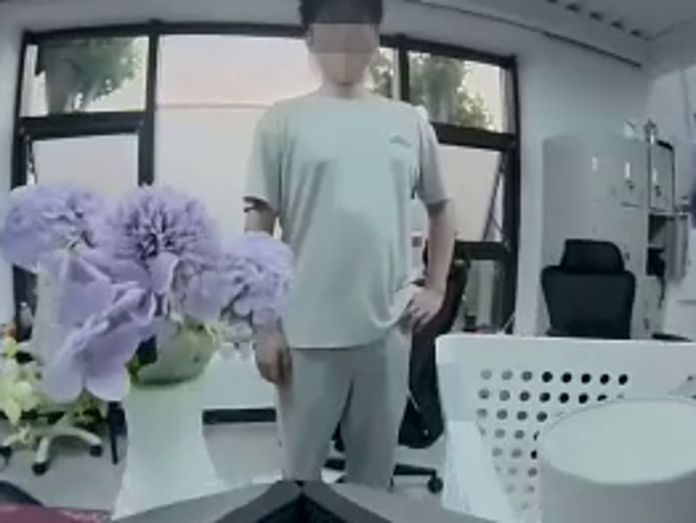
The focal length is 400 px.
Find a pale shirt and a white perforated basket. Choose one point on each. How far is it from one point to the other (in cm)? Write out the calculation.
Pale shirt: pixel (338, 165), depth ≈ 90.1 cm
White perforated basket: pixel (503, 388), depth ≈ 28.2 cm
Offset in the image plane ≈ 36.5 cm
Depth offset = 90.1 - 28.2 = 61.9 cm
Distance = sqrt(offset in the image plane^2 + depth offset^2) = sqrt(36.5^2 + 61.9^2) = 71.9 cm
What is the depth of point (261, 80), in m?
2.465
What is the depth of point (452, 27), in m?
2.309
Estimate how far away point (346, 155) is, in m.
0.904
